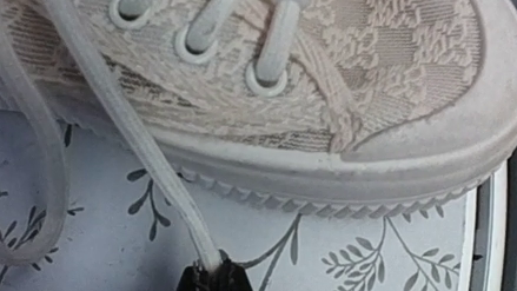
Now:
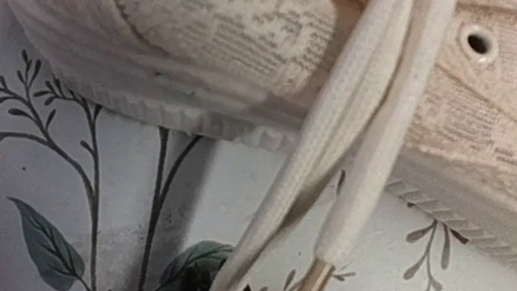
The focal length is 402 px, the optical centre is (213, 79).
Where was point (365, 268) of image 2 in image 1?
[91, 203]
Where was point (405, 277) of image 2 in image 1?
[130, 212]
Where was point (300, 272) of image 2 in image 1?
[40, 208]
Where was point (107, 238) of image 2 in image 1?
out of view
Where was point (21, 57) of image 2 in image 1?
out of view
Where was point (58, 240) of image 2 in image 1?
out of view
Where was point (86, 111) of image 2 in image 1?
out of view
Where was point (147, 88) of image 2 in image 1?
out of view
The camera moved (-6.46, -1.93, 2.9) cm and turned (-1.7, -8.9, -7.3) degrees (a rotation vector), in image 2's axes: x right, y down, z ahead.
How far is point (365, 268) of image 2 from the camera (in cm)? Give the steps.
Match in image 1: (91, 203)
Lens distortion: too large to triangulate
Estimated depth ≈ 9.5 cm
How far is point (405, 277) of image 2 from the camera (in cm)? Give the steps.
Match in image 1: (130, 212)
Lens distortion: too large to triangulate
Estimated depth ≈ 9.2 cm
